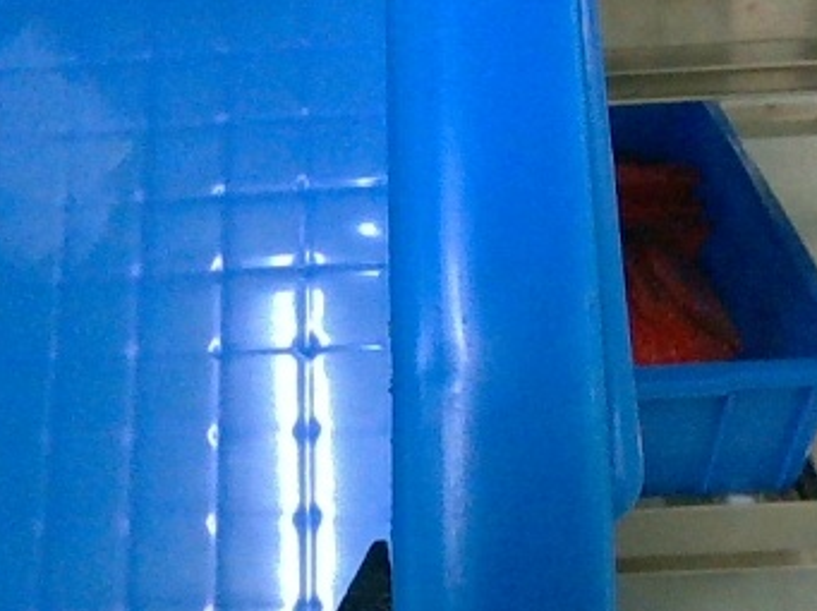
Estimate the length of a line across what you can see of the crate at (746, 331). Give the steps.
Actual size ≈ 35.2 cm
Endpoints: (728, 125), (760, 490)
Size in pixels = √((760 - 728)² + (490 - 125)²) = 366 px
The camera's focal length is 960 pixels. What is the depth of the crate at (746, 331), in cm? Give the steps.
Depth = focal length × actual size / size in pixels = 960 × 35.2 / 366 = 92.3 cm
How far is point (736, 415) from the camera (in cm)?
83.0
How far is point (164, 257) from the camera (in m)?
0.249
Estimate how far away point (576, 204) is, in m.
0.076
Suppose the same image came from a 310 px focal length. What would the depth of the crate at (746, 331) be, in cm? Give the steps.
Depth = focal length × actual size / size in pixels = 310 × 35.2 / 366 = 29.8 cm
